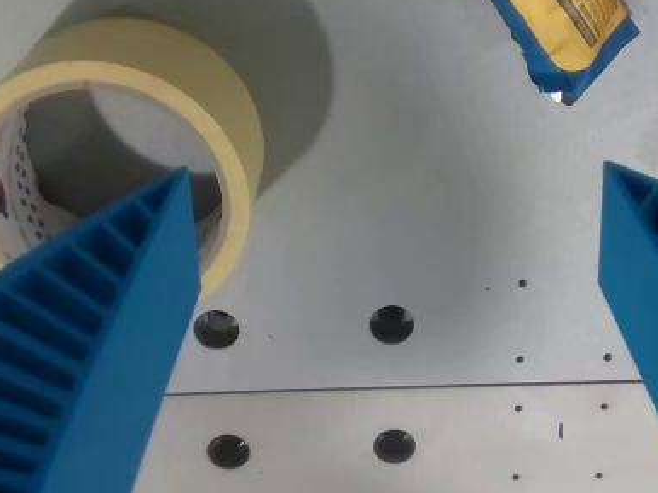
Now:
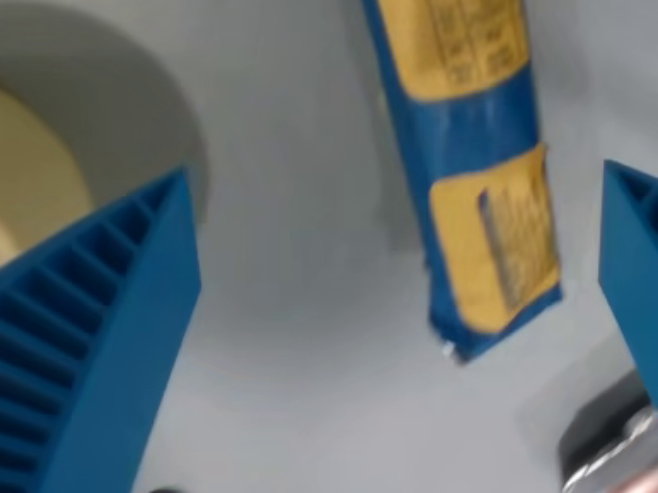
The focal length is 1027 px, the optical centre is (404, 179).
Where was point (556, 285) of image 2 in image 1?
[627, 17]
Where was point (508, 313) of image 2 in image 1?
[592, 47]
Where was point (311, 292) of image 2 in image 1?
[437, 104]
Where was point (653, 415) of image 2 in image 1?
out of view
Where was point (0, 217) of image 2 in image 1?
[186, 91]
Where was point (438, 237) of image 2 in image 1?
[513, 6]
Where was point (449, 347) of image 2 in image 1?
[555, 96]
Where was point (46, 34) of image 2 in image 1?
out of view
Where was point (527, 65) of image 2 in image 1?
out of view
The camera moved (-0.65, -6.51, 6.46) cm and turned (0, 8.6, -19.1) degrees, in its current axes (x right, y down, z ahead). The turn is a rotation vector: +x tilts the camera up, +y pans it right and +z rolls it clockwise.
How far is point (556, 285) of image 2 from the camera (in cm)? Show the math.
Match in image 1: (627, 17)
Lens distortion: small
Corrected for the turn = (627, 17) rotated by (0, -8.6, 19.1) degrees = (512, 76)
Parallax in y = 76 - 285 = -209 px
Pixels from centre = 76 - 179 = -103 px
Depth = (focal length * move down - pixels from centre * move ahead) / parallax = (1027 * (-6.51) - (-103) * 6.46) / (-209) = (-6685.77 - (-665.38)) / (-209) = -6020.39 / (-209) = 28.8 cm
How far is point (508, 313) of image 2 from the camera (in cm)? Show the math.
Match in image 1: (592, 47)
Lens distortion: small
Corrected for the turn = (592, 47) rotated by (0, -8.6, 19.1) degrees = (471, 92)
Parallax in y = 92 - 313 = -221 px
Pixels from centre = 92 - 179 = -87 px
Depth = (focal length * move down - pixels from centre * move ahead) / parallax = (1027 * (-6.51) - (-87) * 6.46) / (-221) = (-6685.77 - (-562.02)) / (-221) = -6123.75 / (-221) = 27.7 cm
